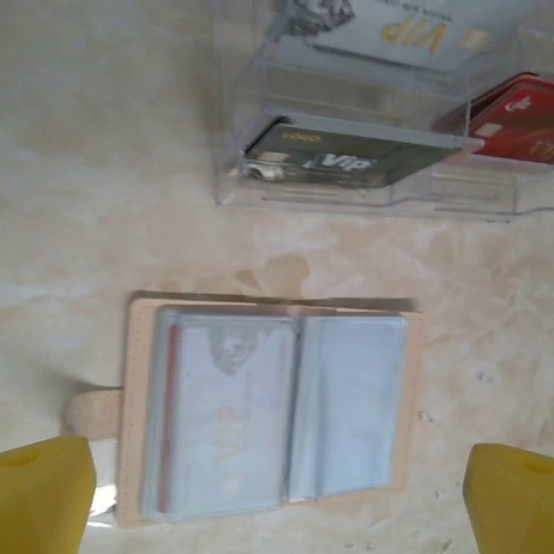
[request] I want a half-size crop that excludes the red card located at (548,119). Which half do I discard, right or left?
1. right
2. left
[reply] 1
[request] Does the left half of the photo contain more or less of the red card located at (548,119) than the right half?
1. less
2. more
[reply] 1
[request] After rotating the photo 90 degrees clockwise, is the pale credit card marked VIP lower or higher than the dark VIP card located at (344,156)?
1. higher
2. lower
[reply] 1
[request] When the silver VIP card located at (404,30) is spotted before the pale credit card marked VIP during a straight side-to-side glance across the photo, toward which side, right or left, is the glance moving?
1. left
2. right
[reply] 1
[request] Would a line sliding down from the top of the photo reach the dark VIP card located at (344,156) before the pale credit card marked VIP?
1. yes
2. no
[reply] 1
